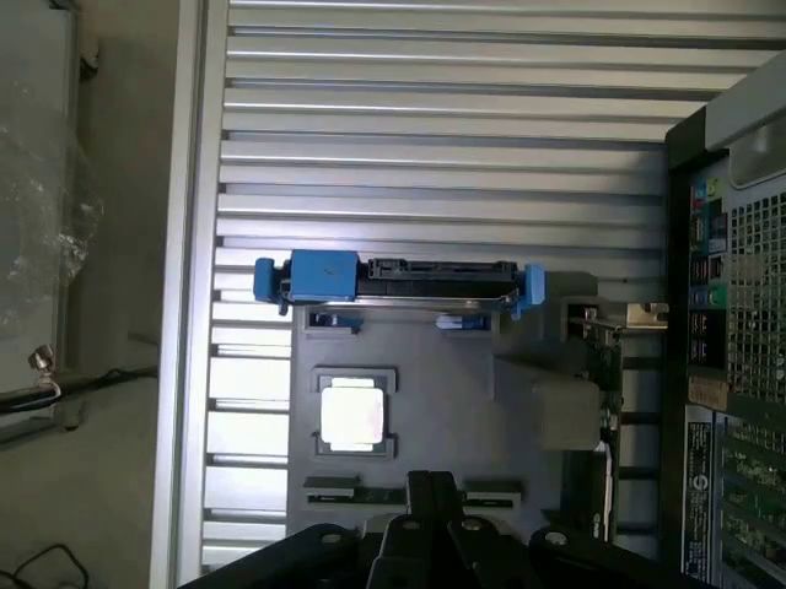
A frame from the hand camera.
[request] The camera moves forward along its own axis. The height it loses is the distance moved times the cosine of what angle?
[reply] 3°
